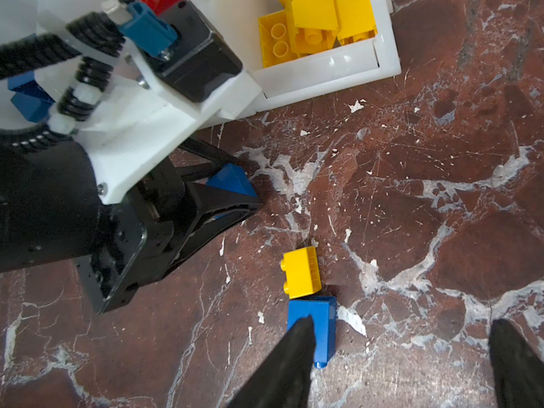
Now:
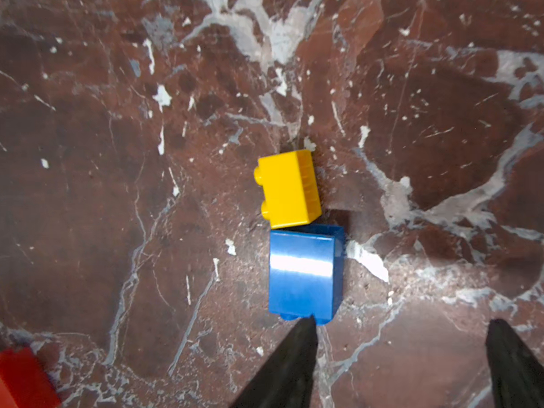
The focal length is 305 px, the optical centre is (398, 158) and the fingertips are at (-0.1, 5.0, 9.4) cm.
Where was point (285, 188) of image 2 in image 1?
[299, 271]
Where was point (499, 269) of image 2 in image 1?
[437, 319]
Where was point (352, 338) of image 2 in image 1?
[342, 381]
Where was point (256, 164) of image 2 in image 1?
[281, 257]
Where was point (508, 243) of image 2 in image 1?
[441, 300]
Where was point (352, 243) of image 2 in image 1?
[341, 308]
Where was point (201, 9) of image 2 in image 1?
[254, 166]
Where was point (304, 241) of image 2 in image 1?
[310, 306]
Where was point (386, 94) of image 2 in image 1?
[360, 208]
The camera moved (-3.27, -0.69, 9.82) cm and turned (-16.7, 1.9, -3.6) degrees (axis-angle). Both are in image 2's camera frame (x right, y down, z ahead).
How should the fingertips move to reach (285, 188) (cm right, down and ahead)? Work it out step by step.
Same point in image 1: (299, 271)
Lens distortion: small, but non-square pixels can throw off triangulation
Estimated depth ≈ 13.9 cm
Right of the camera = (x - centre x) × depth / focal length = (285 - 398) × 13.9 / 305 = -5.1 cm
Down from the camera = (y - centre y) × depth / focal length = (188 - 158) × 13.9 / 305 = 1.4 cm
From the fingertips = (right, down, depth) - fingertips = (-5.1, 1.4, 13.9) - (-0.1, 5.0, 9.4) = (-5.0, -3.6, 4.5) cm
Between the fingers? no
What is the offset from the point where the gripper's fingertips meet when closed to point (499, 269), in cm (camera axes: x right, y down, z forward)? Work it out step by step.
Same point in image 1: (437, 319)
Lens distortion: small
Corrected for the turn = (437, 319) rotated by (16.7, -1.9, 3.6) degrees = (417, 219)
Disparity in x = 417 - 499 = -82 px
Pixels from centre = 417 - 398 = 19 px
Depth = (focal length × move right - pixels from centre × move ahead) / disparity = (305 × (-3.27) - 19 × 9.82) / (-82) = (-997.35 - 186.58) / (-82) = -1183.93 / (-82) = 14.4 cm
Right of the camera ≈ 4.8 cm
Down from the camera ≈ 4.9 cm
From the fingertips = (right, down, depth) - fingertips = (4.8, 4.9, 14.4) - (-0.1, 5.0, 9.4) = (4.9, -0.1, 5.0) cm
Between the fingers? no
